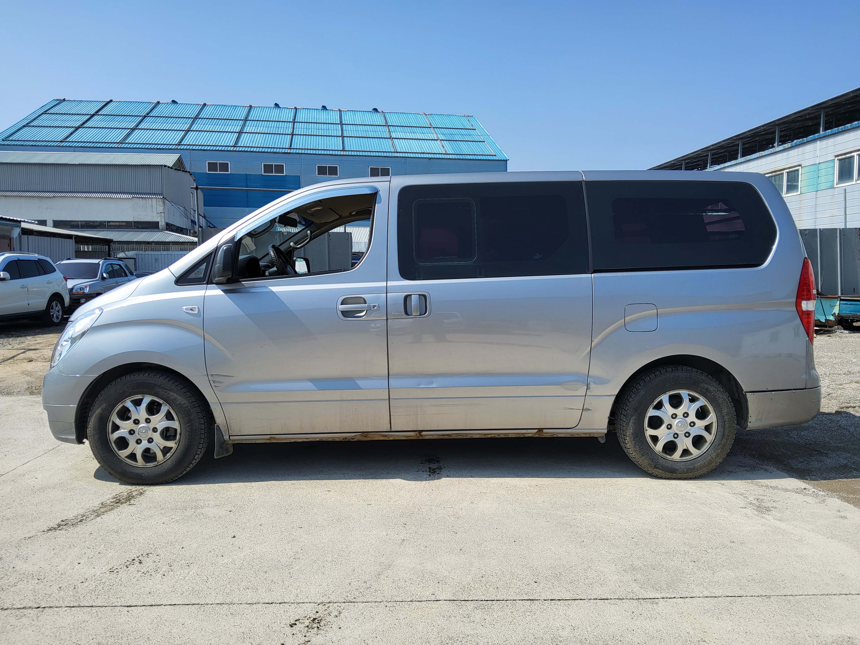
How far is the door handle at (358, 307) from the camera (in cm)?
376.0
